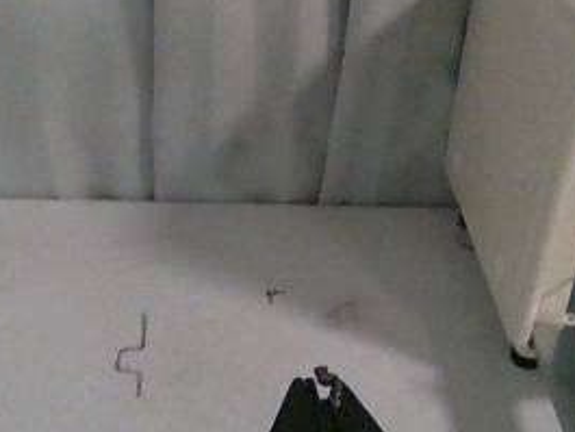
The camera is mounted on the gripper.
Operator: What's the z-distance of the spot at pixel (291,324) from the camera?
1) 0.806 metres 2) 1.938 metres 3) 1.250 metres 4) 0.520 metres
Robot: 4)
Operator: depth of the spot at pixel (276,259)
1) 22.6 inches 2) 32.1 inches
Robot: 1)
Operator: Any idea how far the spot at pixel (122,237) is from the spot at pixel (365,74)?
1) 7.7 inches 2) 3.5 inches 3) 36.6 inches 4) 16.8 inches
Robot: 1)
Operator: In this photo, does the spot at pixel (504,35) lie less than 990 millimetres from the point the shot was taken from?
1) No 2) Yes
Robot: 2)
